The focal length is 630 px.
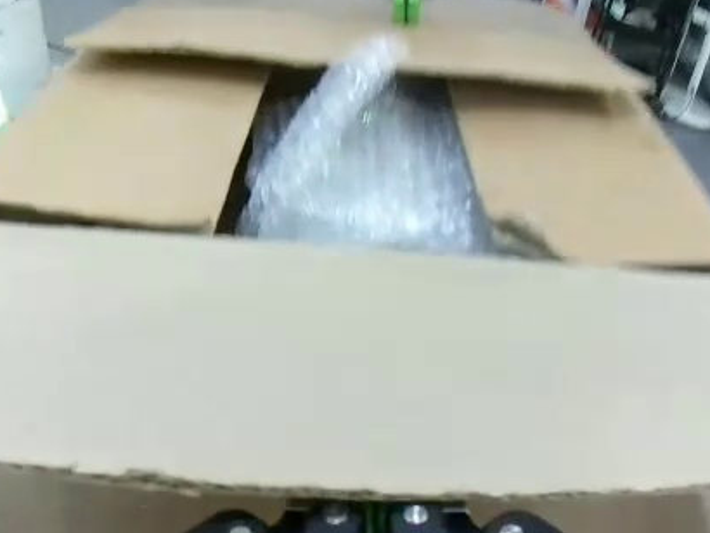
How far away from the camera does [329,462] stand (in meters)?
0.125

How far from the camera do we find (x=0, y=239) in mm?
198

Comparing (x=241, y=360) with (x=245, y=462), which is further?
(x=241, y=360)

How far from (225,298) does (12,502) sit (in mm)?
160

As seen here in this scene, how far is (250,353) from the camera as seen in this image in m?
0.156

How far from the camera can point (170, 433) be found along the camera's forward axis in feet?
0.416

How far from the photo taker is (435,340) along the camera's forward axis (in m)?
0.178

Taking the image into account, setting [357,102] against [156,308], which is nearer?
[156,308]

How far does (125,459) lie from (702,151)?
2.960 meters

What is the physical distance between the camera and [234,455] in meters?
0.123

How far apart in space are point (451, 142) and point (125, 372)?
234mm

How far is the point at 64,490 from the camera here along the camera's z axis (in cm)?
24.5

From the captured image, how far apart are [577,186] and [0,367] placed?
0.249 m

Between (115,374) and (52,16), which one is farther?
(52,16)

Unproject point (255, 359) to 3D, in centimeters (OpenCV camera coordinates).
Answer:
(-2.5, 2.3, 15.4)

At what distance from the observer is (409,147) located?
322mm

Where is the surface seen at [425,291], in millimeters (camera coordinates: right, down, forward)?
(23, 8, 204)

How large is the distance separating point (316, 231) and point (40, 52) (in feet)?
2.140

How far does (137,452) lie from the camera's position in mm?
120

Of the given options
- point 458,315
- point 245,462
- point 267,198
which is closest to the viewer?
point 245,462

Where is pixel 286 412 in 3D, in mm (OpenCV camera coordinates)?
(-15, 33, 138)

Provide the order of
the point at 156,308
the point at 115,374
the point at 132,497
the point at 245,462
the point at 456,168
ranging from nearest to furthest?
the point at 245,462 < the point at 115,374 < the point at 156,308 < the point at 132,497 < the point at 456,168

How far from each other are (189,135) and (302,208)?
64 millimetres
